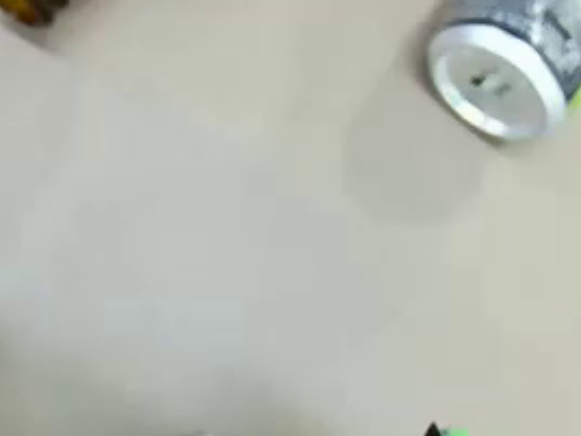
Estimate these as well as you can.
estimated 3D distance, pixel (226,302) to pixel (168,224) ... 3.2 centimeters
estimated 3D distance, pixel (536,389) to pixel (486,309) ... 3.6 centimeters
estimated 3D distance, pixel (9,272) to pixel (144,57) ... 8.5 centimeters
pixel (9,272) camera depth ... 23.7 centimeters
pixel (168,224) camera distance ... 25.3 centimeters
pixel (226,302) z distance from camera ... 25.4 centimeters
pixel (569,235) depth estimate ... 29.5 centimeters
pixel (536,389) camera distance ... 28.0 centimeters
